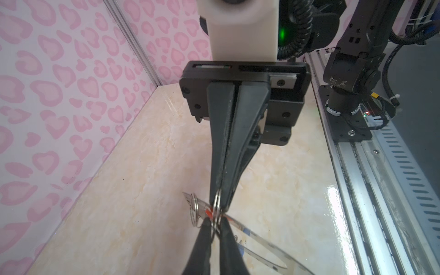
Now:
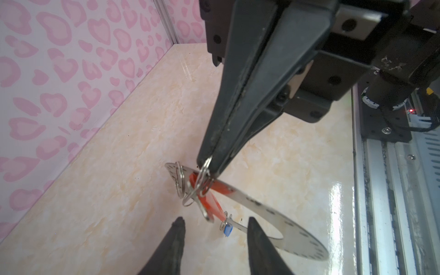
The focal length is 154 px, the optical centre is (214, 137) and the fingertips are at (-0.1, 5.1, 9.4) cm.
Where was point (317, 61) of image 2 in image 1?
[269, 104]
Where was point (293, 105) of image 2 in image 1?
[265, 136]
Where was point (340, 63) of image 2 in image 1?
[284, 104]
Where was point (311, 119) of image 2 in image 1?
[281, 143]
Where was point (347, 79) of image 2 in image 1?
[293, 112]
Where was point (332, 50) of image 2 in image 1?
[277, 97]
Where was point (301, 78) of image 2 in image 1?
[264, 120]
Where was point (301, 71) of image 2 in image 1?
[262, 117]
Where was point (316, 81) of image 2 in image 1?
[275, 117]
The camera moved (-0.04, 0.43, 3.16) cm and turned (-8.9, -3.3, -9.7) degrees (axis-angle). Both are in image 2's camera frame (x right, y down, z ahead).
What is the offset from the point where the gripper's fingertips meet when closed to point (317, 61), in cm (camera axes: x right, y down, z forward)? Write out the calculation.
Same point in image 1: (269, 104)
Lens distortion: small
Corrected for the turn = (269, 104) rotated by (8.9, 3.3, 9.7) degrees = (289, 88)
Shift in x = 289 − 317 = -28 px
Pixels from centre = 289 − 214 = 75 px
Depth = (focal length × move right − pixels from centre × move ahead) / shift = (154 × (-0.04) − 75 × 3.16) / (-28) = (-6.16 − 237) / (-28) = -243.16 / (-28) = 8.7 cm
Right of the camera ≈ 5.9 cm
Down from the camera ≈ -4.0 cm
From the fingertips = (right, down, depth) − fingertips = (5.9, -4.0, 8.7) − (-0.1, 5.1, 9.4) = (6.0, -9.1, -0.7) cm
Between the fingers? no
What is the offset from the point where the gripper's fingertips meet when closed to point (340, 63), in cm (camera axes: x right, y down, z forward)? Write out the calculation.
Same point in image 1: (284, 104)
Lens distortion: small
Corrected for the turn = (284, 104) rotated by (8.9, 3.3, 9.7) degrees = (305, 91)
Shift in x = 305 − 340 = -35 px
Pixels from centre = 305 − 214 = 91 px
Depth = (focal length × move right − pixels from centre × move ahead) / shift = (154 × (-0.04) − 91 × 3.16) / (-35) = (-6.16 − 287.56) / (-35) = -293.72 / (-35) = 8.4 cm
Right of the camera ≈ 6.9 cm
Down from the camera ≈ -3.8 cm
From the fingertips = (right, down, depth) − fingertips = (6.9, -3.8, 8.4) − (-0.1, 5.1, 9.4) = (7.0, -8.9, -1.0) cm
Between the fingers? no
